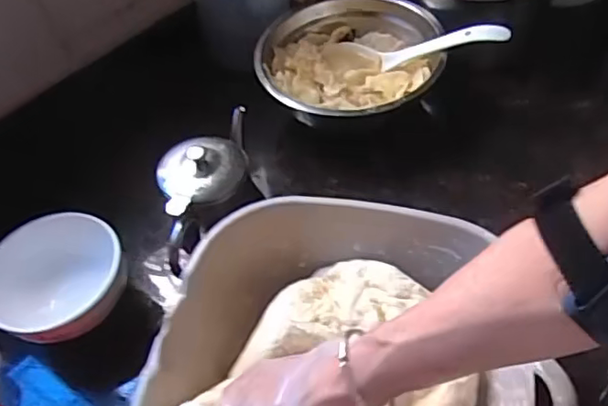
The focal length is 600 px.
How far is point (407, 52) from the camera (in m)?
0.611
